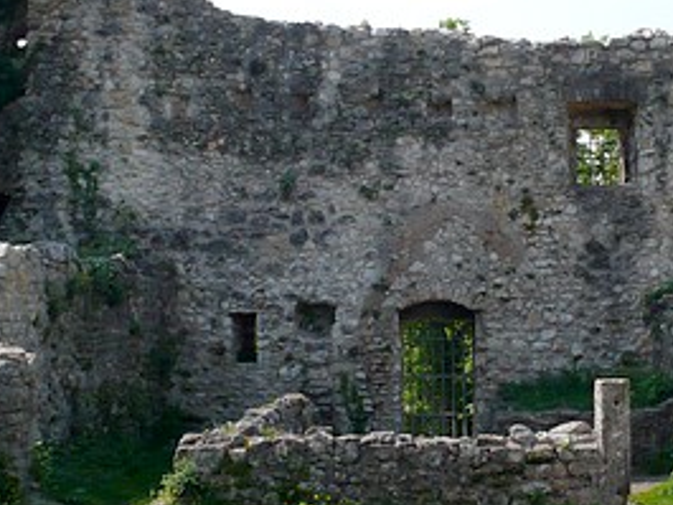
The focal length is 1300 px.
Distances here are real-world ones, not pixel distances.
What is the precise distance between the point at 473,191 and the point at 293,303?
10.4ft

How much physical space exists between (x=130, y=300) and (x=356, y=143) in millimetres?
4159

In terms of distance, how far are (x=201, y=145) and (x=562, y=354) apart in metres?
6.25

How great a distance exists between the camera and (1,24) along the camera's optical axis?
69.6ft

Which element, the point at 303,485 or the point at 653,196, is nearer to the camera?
the point at 303,485

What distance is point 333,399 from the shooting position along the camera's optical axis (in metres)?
19.2

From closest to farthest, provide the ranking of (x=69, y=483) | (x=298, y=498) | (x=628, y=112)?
1. (x=298, y=498)
2. (x=69, y=483)
3. (x=628, y=112)

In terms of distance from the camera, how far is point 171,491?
11537mm

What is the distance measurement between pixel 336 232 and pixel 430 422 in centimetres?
323

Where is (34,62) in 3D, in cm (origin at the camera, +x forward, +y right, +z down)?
(1999, -457, -290)

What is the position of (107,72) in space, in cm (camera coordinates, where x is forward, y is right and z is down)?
(1943, -337, -268)

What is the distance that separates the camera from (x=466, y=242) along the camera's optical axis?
19.4 m

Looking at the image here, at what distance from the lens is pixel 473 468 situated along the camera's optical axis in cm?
1150

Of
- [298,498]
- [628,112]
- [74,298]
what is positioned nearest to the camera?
[298,498]

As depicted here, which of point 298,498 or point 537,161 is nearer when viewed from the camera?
point 298,498

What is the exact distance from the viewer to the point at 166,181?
19.6 metres

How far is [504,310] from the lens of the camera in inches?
759

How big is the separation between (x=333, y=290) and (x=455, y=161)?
269 centimetres

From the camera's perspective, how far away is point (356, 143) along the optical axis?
19771mm

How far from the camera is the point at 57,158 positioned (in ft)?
64.0

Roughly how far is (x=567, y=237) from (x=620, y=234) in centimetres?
80

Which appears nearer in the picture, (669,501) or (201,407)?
(669,501)

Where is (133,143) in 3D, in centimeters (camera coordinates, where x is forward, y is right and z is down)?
(1947, -300, -163)
